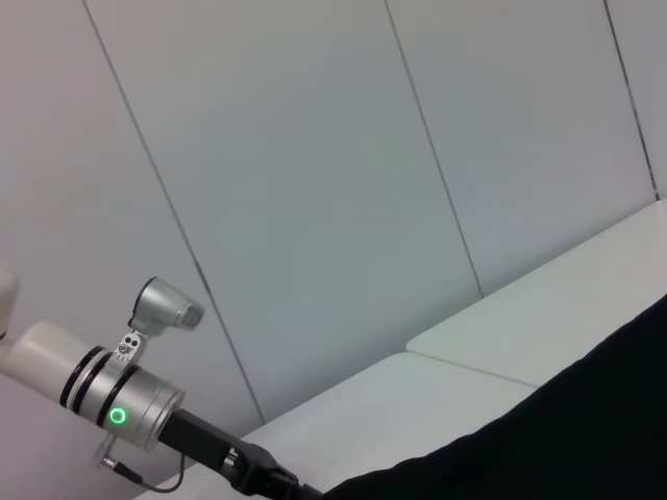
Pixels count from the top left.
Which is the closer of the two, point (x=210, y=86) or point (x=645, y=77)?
Point (x=210, y=86) is nearer the lens.
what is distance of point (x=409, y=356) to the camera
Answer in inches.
Close to 33.0 inches.
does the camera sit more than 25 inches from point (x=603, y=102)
Yep
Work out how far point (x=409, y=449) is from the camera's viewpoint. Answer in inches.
The camera is 24.1 inches from point (x=409, y=449).
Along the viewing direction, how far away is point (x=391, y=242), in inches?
That's 36.4 inches.
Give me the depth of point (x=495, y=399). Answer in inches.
It's about 25.3 inches away.
